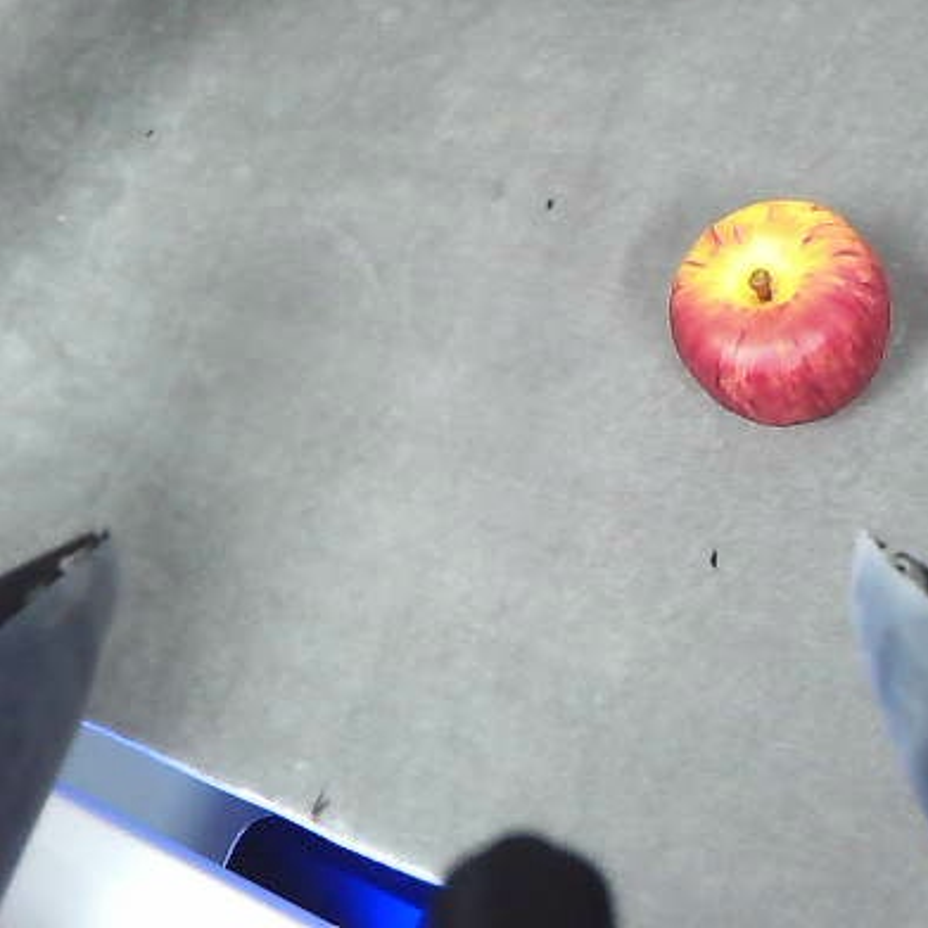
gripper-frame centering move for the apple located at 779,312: Right: 85 millimetres and down: 37 millimetres.
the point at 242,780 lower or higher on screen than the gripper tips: Lower.
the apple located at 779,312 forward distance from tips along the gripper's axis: 203 millimetres.
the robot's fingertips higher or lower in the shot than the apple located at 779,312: Lower.
